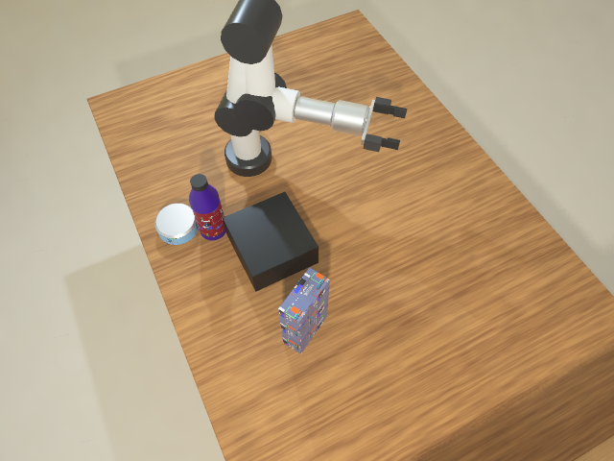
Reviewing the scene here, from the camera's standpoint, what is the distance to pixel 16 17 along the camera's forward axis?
2.42 metres

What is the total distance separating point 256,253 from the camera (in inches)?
37.00

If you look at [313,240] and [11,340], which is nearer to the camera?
[313,240]

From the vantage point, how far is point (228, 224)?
3.192 feet

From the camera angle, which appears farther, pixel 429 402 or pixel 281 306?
pixel 429 402

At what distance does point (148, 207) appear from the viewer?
1.07 metres

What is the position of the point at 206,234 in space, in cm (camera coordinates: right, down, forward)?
(-20.2, 0.9, 101.4)

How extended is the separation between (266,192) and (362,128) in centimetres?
27.8

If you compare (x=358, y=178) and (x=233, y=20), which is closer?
(x=233, y=20)

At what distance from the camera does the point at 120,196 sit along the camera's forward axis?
1876mm

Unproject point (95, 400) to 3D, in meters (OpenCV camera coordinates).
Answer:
(-0.626, 0.504, 1.491)

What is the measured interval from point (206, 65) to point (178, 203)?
0.45 m

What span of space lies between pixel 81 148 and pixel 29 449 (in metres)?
1.11

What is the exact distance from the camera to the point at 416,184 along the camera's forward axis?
1102 millimetres

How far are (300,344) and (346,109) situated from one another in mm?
427

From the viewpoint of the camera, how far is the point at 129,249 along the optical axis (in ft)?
5.77

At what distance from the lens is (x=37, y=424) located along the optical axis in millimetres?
1459

